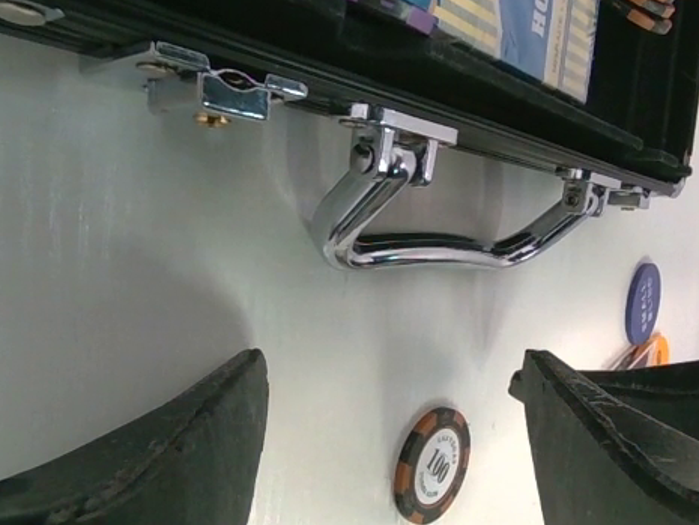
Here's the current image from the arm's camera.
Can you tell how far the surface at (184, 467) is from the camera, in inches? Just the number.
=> 3.7
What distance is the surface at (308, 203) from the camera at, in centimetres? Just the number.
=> 16.3
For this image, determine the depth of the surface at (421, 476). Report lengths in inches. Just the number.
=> 8.3
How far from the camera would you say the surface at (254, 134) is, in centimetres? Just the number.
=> 14.8
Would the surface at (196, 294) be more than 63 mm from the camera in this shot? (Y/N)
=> Y
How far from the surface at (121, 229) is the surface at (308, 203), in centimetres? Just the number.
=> 4.9
